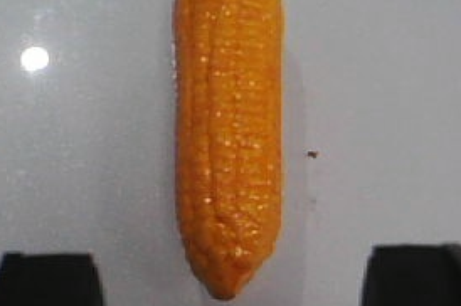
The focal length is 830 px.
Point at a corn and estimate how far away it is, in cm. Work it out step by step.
Location: (227, 5)
Edges: (177, 126), (280, 126)
Size in the image = 280 - 177 = 103 px
True size ≈ 3.7 cm
Depth = focal length * true size / size in the image = 830 * 3.7 / 103 = 29.8 cm
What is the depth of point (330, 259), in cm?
31.2
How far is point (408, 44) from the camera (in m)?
0.359
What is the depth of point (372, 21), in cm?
36.5
